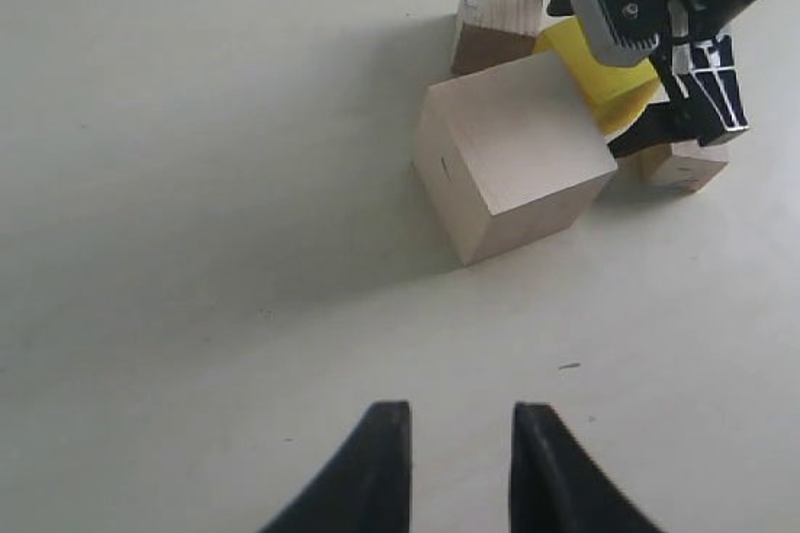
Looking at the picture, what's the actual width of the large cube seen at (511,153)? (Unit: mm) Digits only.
107
